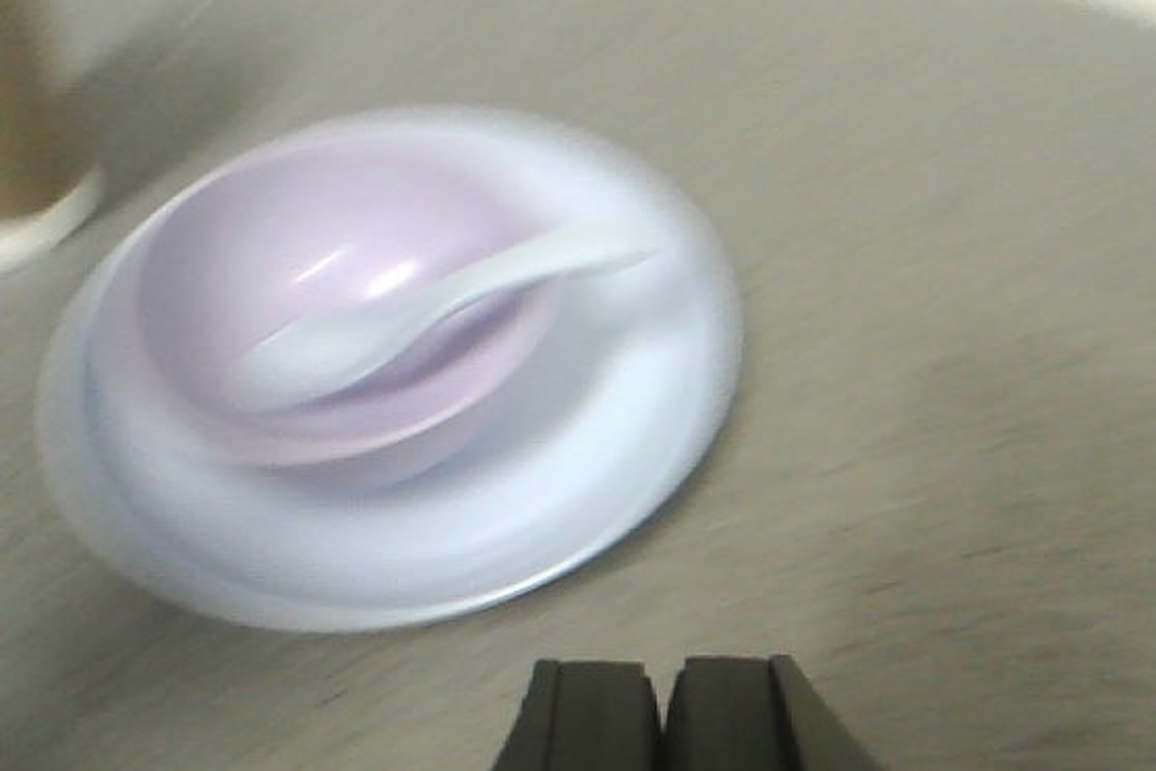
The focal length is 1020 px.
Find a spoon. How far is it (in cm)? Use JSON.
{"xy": [324, 351], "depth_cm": 37.2}
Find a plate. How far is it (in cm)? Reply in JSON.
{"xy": [618, 403], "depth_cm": 37.6}
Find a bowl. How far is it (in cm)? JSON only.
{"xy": [347, 214], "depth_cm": 38.0}
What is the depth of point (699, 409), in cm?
35.8
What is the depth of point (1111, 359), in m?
0.42
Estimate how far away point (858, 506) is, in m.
0.37
